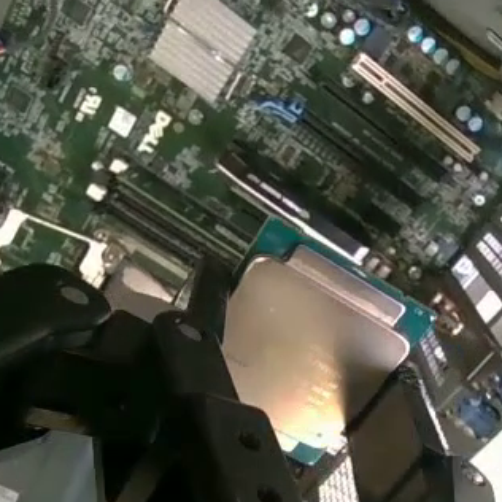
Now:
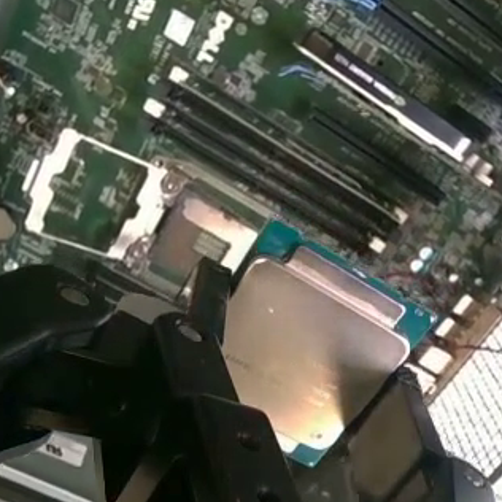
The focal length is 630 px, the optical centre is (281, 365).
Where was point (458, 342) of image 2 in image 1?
hidden
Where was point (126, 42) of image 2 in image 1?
[73, 131]
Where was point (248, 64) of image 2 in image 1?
[184, 156]
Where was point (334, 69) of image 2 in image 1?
[246, 185]
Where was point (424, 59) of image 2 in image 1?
[343, 162]
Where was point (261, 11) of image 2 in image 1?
[197, 113]
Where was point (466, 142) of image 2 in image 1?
[364, 250]
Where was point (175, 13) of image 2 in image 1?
[119, 110]
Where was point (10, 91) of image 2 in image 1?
out of view
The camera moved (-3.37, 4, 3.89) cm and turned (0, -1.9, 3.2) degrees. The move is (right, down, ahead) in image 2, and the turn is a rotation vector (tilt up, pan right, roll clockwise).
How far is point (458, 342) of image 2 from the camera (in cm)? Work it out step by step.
In image 1: hidden, so can't triangulate
Estimated depth ~ 38.7 cm
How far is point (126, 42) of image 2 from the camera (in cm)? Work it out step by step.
In image 1: (73, 131)
Lens distortion: small
With the camera's turn undone = (73, 131) rotated by (0, 1.9, -3.2) degrees = (83, 145)
Parallax in y = 145 - 42 = 103 px
Pixels from centre = 145 - 365 = -220 px
Depth = (focal length * move down - pixels from centre * move ahead) / parallax = (630 * 4 - (-220) * 3.89) / 103 = (2520 - (-855.8)) / 103 = 3375.8 / 103 = 32.8 cm
